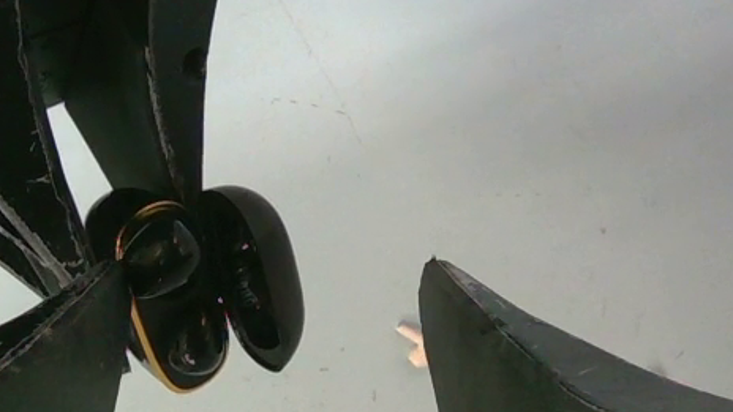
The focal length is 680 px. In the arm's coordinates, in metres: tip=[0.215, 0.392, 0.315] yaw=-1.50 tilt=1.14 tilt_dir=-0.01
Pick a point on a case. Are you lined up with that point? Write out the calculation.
Case: pixel (182, 341)
Where the gripper would land if it went straight down: (265, 281)
Offset right in the picture ≈ -0.019 m
Offset up in the picture ≈ -0.014 m
Picture right, in the arm's axes = (cos(yaw), sin(yaw)) = (cos(-1.50), sin(-1.50)) = (0.071, -0.997)
Picture up, in the arm's axes = (-sin(yaw), cos(yaw)) = (0.997, 0.071)
Move = offset right × picture right + offset up × picture up = -0.019 × (0.071, -0.997) + (-0.014) × (0.997, 0.071) = (-0.015, 0.018) m
Target = tip + move = (0.215, 0.392) + (-0.015, 0.018) = (0.200, 0.410) m
Distance to move = √((-0.015)² + 0.018²) = 0.023 m
Lined up (within 0.02 m)? 0.023 ≥ 0.02, so no
